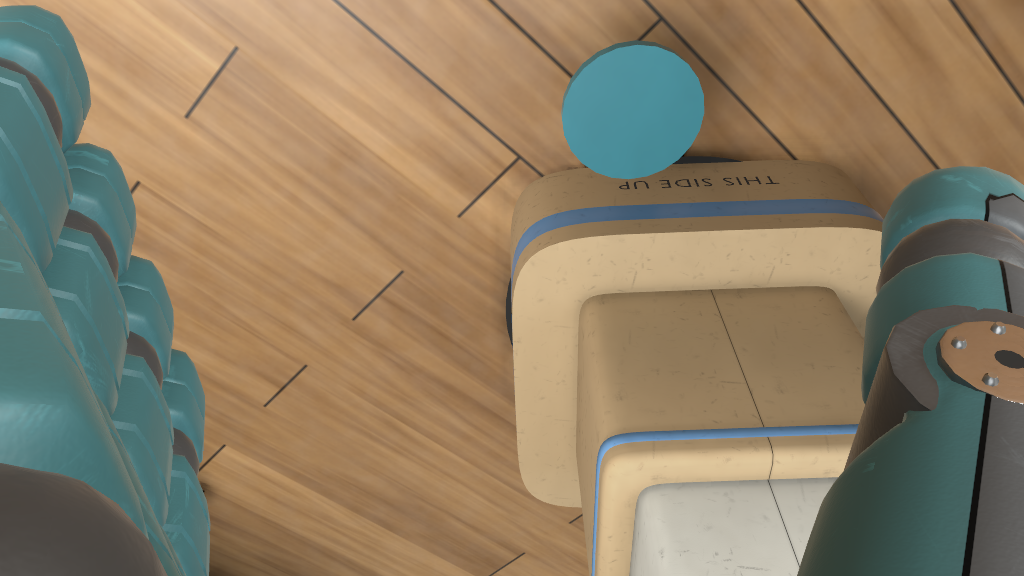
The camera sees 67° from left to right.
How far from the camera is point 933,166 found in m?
1.09

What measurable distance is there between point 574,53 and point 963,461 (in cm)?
95.2

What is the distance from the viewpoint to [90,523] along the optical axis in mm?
52

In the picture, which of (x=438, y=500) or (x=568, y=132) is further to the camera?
(x=438, y=500)

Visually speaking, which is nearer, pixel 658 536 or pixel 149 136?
pixel 658 536

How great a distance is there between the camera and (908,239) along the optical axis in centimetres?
15.2

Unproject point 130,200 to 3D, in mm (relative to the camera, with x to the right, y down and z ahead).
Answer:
(-82, -19, 166)

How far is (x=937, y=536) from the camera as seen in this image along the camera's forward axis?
87 mm

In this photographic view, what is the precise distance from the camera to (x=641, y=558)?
2.531 feet

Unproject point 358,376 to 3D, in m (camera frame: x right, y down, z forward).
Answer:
(-0.261, 0.150, 1.310)

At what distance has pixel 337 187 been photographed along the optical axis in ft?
3.60

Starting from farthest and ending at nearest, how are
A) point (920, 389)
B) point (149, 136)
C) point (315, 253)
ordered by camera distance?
point (315, 253) → point (149, 136) → point (920, 389)

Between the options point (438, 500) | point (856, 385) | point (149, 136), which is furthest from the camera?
point (438, 500)

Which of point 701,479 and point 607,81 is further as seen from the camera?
point 607,81

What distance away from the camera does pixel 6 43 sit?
0.13 m

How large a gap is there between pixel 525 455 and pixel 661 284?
0.35 metres

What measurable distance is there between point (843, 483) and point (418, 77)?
3.166ft

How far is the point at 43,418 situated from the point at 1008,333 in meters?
0.12

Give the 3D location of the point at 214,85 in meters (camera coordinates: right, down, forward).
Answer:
(-0.389, -0.265, 1.008)

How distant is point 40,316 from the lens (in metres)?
0.07

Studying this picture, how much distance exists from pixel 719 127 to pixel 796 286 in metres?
0.25

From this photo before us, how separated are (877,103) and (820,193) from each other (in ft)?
0.55

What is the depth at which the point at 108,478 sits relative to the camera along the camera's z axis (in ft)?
0.20
